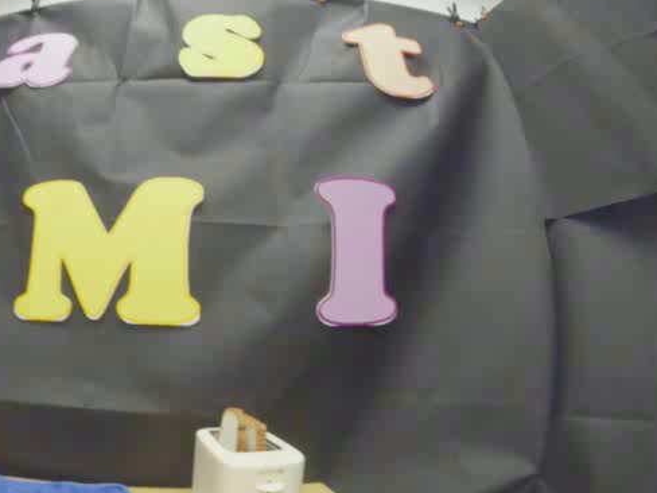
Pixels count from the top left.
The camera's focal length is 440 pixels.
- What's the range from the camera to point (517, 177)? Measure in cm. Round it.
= 91
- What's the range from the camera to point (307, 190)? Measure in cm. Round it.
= 82
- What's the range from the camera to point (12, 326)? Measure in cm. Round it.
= 64
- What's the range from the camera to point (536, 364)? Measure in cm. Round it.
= 81
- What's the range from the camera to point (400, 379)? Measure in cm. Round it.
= 77
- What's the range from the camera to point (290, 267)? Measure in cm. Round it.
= 77
